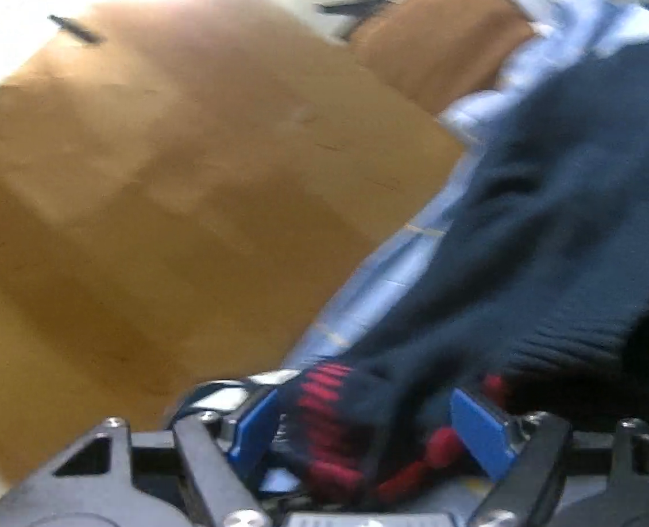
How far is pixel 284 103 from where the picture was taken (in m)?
0.546

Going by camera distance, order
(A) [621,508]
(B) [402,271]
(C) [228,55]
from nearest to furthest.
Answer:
1. (A) [621,508]
2. (B) [402,271]
3. (C) [228,55]

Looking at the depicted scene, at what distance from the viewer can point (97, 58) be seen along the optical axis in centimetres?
49.3

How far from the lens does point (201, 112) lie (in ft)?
1.731

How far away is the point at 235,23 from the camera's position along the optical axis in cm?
53.2

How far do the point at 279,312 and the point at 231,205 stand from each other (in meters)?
0.151

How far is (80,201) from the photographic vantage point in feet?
1.633

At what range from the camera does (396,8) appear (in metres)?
0.573

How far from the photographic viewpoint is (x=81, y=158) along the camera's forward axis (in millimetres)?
496

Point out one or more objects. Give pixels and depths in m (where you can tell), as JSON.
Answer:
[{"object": "small navy knitted sweater", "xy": [590, 221]}, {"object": "light blue sheet", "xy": [360, 297], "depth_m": 0.508}]

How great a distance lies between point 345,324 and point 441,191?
0.751ft

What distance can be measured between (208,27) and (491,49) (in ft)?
1.431

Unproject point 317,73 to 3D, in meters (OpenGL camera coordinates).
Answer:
(-0.014, 0.260, -0.552)

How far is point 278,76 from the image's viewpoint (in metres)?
0.544

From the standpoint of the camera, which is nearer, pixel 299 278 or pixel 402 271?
pixel 402 271

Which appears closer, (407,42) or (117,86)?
(117,86)

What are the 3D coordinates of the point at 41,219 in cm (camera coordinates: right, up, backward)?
(-38.2, 6.5, -48.7)

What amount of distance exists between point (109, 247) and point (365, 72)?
0.414 m
